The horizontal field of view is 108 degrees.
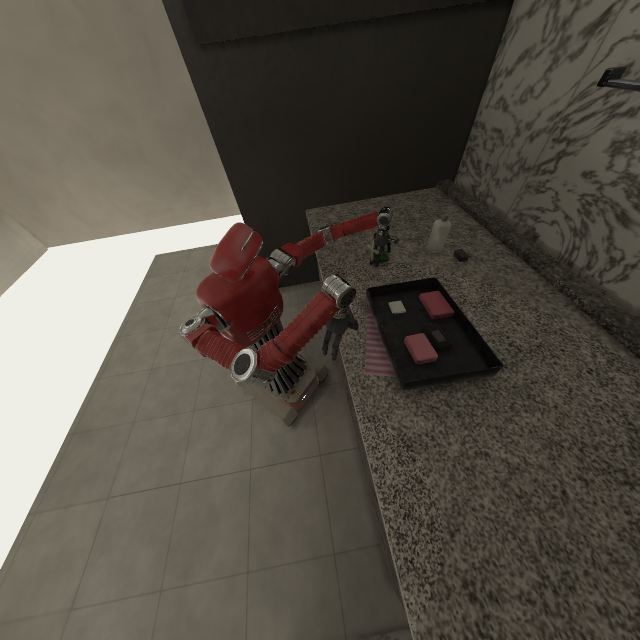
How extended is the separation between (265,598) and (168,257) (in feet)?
11.25

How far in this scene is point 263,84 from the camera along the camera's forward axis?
51.39 inches

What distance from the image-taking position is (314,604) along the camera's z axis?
1.09 metres

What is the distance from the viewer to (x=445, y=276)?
1186mm

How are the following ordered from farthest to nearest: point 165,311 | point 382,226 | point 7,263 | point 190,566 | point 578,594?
point 7,263 → point 165,311 → point 190,566 → point 382,226 → point 578,594

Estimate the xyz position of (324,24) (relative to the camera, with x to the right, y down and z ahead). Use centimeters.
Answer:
(2.2, -146.6, 114.0)

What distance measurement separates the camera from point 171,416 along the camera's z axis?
1.73 m

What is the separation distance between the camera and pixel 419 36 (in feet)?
4.13

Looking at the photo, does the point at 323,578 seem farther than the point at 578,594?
Yes

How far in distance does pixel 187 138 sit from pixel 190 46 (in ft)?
7.00

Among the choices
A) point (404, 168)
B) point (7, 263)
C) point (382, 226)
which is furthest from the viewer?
point (7, 263)

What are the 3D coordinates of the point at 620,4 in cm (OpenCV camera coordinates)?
(113.0, -118.7, 86.4)

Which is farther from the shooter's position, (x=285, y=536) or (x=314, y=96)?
(x=314, y=96)

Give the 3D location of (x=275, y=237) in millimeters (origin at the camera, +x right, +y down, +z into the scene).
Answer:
(-393, -729, 2030)

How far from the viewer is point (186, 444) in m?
1.59

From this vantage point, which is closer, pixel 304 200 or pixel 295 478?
pixel 295 478

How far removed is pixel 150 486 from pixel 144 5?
4.01m

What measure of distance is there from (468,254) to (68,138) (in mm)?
4379

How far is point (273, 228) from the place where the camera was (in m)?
1.96

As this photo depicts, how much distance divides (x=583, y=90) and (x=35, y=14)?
13.779ft

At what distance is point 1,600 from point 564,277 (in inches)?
127.91

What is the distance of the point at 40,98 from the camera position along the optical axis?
2.42 metres

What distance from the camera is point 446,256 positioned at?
50.47 inches
